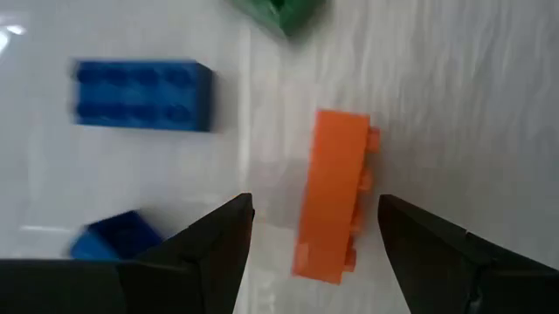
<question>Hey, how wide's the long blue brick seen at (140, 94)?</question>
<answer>32 millimetres.</answer>
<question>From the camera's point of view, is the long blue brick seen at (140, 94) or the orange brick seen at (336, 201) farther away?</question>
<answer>The long blue brick.</answer>
